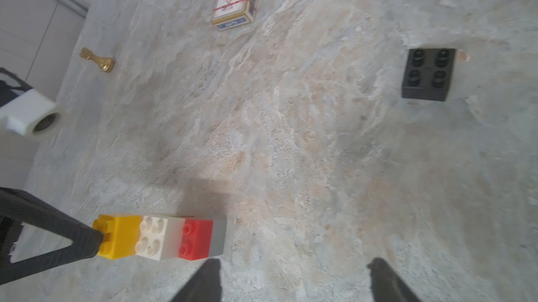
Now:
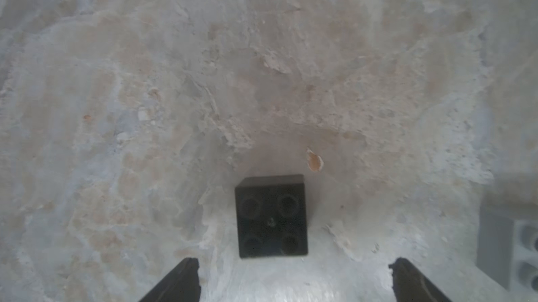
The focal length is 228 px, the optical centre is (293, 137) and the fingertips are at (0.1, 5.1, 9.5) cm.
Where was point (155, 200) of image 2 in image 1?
[350, 70]
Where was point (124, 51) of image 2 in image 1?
[359, 0]
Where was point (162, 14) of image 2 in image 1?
out of view
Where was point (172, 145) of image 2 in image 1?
[369, 43]
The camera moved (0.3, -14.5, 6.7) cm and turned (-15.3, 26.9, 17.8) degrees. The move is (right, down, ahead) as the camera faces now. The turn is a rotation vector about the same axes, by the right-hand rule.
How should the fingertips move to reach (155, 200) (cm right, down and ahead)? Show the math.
Match in image 1: (350, 70)
Lens distortion: small
Without the rotation = (350, 70) rotated by (15.3, -26.9, -17.8) degrees = (204, -5)
Shift in y = -5 - 200 = -205 px
Pixels from centre = -5 - 137 = -142 px
Depth = (focal length × move down - pixels from centre × move ahead) / shift = (228 × (-14.5) - (-142) × 6.7) / (-205) = (-3306 - (-951.4)) / (-205) = -2354.6 / (-205) = 11.5 cm
Right of the camera ≈ -7.0 cm
Down from the camera ≈ 2.9 cm
Offset = (right, down, depth) - fingertips = (-7.0, 2.9, 11.5) - (0.1, 5.1, 9.5) = (-7.1, -2.2, 2.0) cm
If I closed now, would that point be between the fingertips? no
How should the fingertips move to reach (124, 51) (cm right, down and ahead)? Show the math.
Match in image 1: (359, 0)
Lens distortion: small, but non-square pixels can throw off triangulation
Estimated depth ≈ 11.9 cm
Right of the camera ≈ -8.8 cm
Down from the camera ≈ -4.2 cm
Offset = (right, down, depth) - fingertips = (-8.8, -4.2, 11.9) - (0.1, 5.1, 9.5) = (-8.9, -9.3, 2.4) cm
If I closed now, would that point be between the fingertips? no
